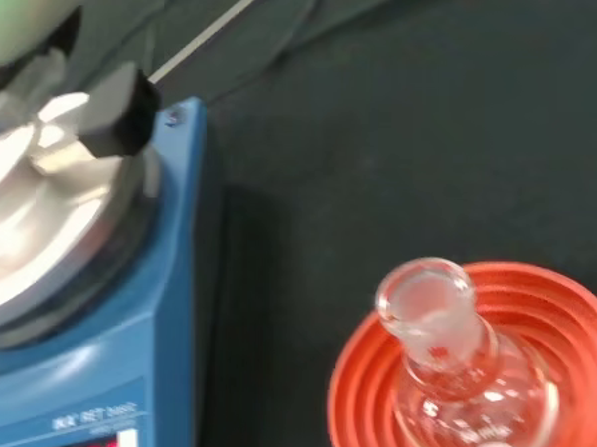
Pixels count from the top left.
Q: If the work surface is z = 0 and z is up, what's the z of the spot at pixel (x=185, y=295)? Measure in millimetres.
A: around 45 millimeters
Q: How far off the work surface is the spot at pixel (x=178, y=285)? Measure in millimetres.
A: around 50 millimeters
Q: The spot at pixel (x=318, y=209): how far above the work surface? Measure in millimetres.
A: around 0 millimeters
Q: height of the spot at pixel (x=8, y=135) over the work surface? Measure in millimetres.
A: around 118 millimeters
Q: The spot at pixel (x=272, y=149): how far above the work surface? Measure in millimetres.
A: around 0 millimeters
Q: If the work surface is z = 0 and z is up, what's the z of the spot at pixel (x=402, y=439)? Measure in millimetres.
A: around 30 millimeters
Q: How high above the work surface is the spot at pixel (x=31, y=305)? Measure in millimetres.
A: around 80 millimeters
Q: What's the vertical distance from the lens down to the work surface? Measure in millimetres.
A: around 271 millimeters
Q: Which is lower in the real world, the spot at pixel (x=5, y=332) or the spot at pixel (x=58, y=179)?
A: the spot at pixel (x=5, y=332)
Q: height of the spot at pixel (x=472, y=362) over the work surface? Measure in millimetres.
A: around 68 millimeters
